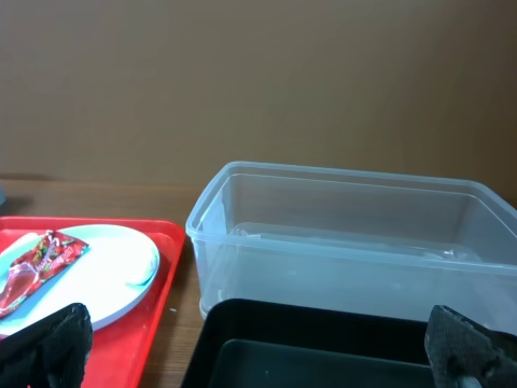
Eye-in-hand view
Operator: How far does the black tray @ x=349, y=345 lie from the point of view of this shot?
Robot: 30.7 cm.
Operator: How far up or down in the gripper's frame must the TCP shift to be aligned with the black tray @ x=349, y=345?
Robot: 17.8 cm down.
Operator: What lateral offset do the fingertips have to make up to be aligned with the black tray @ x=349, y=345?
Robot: 7.9 cm to the right.
